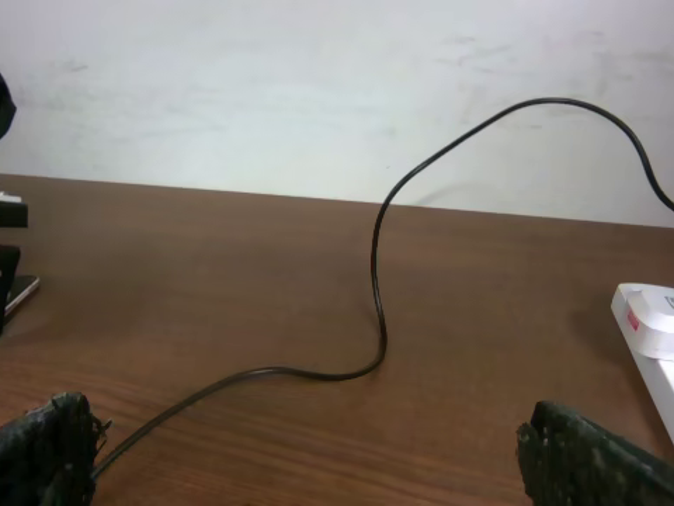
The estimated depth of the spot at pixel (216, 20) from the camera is 22.0 inches.
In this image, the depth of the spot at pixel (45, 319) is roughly 15.5 inches.
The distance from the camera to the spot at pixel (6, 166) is 28.9 inches.
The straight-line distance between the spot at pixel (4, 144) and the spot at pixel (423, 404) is 30.5 inches.
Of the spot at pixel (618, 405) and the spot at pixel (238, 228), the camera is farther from the spot at pixel (238, 228).
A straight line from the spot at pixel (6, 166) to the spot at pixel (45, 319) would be 19.5 inches long.
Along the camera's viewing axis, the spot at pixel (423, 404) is 12.5 inches out.
